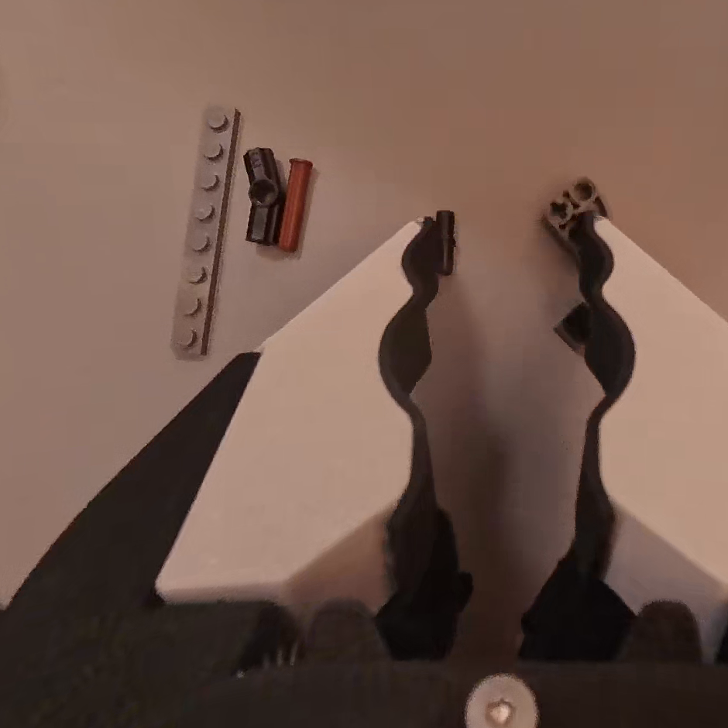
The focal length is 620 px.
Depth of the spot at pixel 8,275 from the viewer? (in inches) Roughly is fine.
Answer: Depth: 7 in.
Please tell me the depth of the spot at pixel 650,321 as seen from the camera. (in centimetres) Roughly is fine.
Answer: It's 9 cm away.
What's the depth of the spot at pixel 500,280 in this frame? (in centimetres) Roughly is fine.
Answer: Its depth is about 16 cm.
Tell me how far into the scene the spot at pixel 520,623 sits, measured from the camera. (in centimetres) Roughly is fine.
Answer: It's roughly 15 cm from the lens.
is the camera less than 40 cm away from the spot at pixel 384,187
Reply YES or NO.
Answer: YES
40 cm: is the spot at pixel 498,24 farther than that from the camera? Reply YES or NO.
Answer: NO
